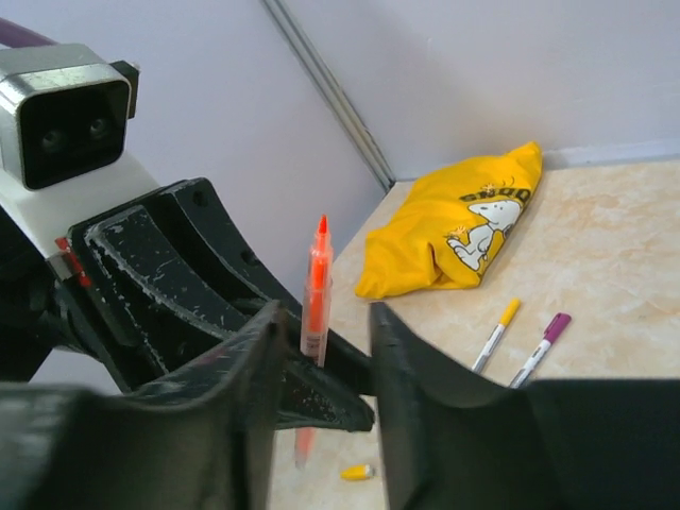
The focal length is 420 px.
To place the yellow-capped pen @ x=364, y=472 at the purple-capped pen @ x=554, y=329, which direction across the image would it travel, left or right?
A) left
B) right

B

Would you say the claw sits to the left of the yellow cap @ x=511, y=310?
A) Yes
B) No

A

Vertically in the image, from the yellow cap @ x=511, y=310 to the yellow-capped pen @ x=364, y=472: up or down?
A) down
B) up

A

